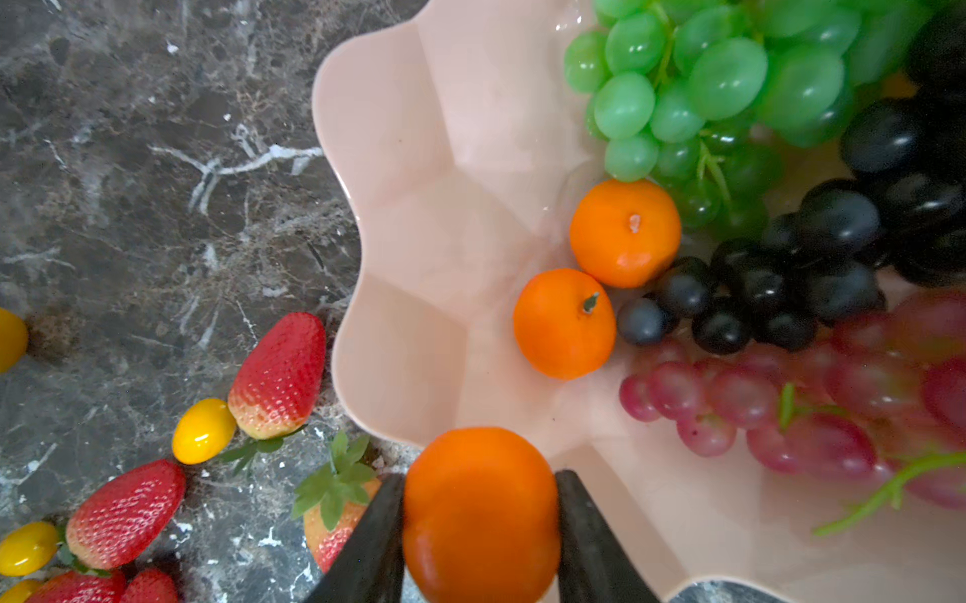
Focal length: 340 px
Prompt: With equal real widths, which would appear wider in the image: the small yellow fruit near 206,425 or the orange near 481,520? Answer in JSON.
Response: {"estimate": "the orange"}

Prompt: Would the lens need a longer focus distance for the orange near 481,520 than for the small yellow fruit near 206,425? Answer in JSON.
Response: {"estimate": "no"}

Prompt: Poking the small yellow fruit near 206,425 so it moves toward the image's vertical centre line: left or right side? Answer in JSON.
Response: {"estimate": "left"}

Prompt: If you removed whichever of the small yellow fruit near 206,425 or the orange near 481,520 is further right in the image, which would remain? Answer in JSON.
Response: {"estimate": "the small yellow fruit"}

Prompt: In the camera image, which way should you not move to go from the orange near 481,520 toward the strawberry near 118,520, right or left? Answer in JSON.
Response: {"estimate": "right"}

